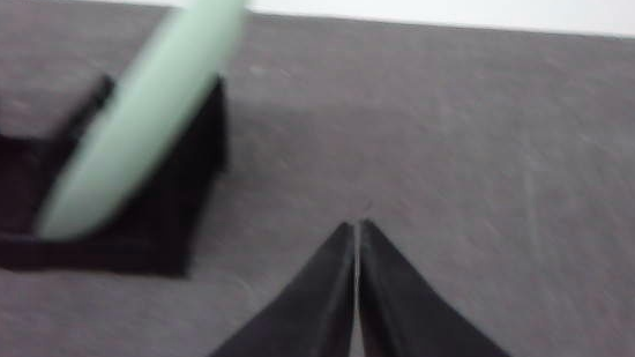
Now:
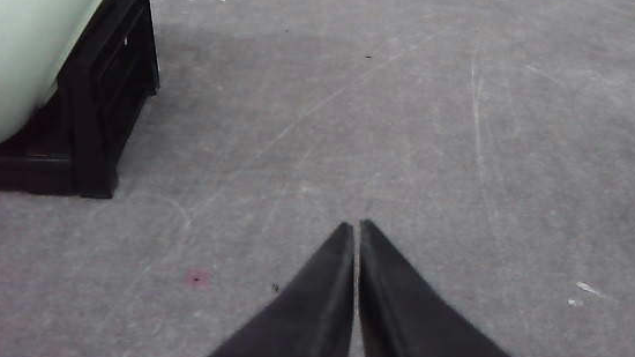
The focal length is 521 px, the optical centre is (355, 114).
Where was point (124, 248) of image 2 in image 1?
[199, 327]
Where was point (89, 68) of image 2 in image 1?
[174, 164]
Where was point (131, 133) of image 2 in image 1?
[204, 210]
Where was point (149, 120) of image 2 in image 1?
[220, 197]
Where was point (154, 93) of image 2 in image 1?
[224, 170]
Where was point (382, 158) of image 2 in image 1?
[436, 236]
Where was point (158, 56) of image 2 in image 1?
[227, 133]
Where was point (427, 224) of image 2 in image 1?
[481, 307]
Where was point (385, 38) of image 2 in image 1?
[436, 108]
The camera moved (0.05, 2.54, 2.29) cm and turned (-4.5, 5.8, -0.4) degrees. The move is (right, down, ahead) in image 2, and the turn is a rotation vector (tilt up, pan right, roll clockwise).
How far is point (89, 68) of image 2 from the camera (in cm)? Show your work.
Same point in image 1: (174, 164)
Lens distortion: small
Corrected for the turn = (174, 164) rotated by (4.5, -5.8, 0.4) degrees = (113, 123)
Shift in y = 123 - 68 = 55 px
Pixels from centre = 123 - 114 = 9 px
Depth = (focal length × move down - pixels from centre × move ahead) / shift = (521 × 2.54 - 9 × 2.29) / 55 = (1323.34 - 20.61) / 55 = 1302.73 / 55 = 23.7 cm
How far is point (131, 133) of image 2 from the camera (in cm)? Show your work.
Same point in image 1: (204, 210)
Lens distortion: small
Corrected for the turn = (204, 210) rotated by (4.5, -5.8, 0.4) degrees = (146, 170)
Shift in y = 170 - 133 = 37 px
Pixels from centre = 170 - 114 = 56 px
Depth = (focal length × move down - pixels from centre × move ahead) / shift = (521 × 2.54 - 56 × 2.29) / 37 = (1323.34 - 128.24) / 37 = 1195.1 / 37 = 32.3 cm
